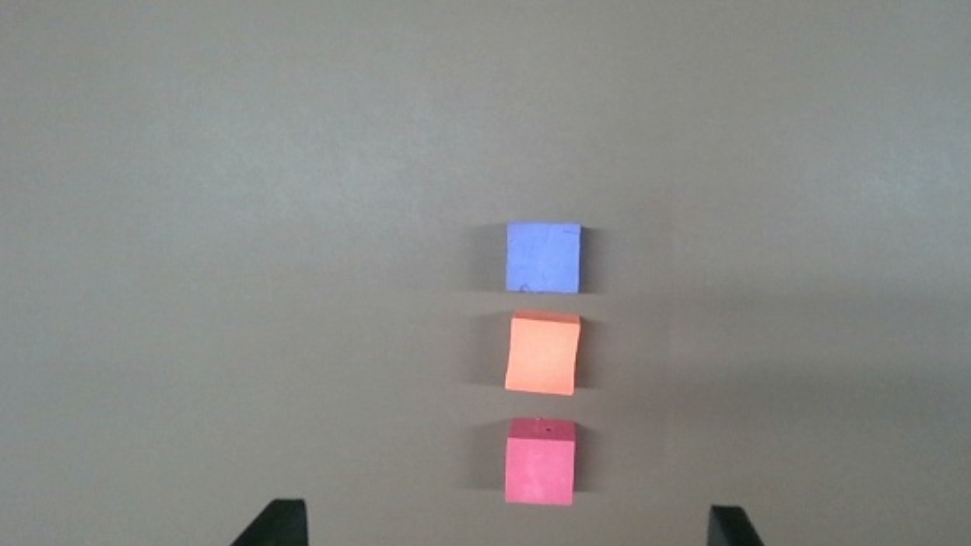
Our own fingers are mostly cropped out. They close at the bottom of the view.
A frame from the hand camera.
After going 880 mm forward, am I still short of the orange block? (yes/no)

No.

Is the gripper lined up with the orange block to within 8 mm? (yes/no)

No.

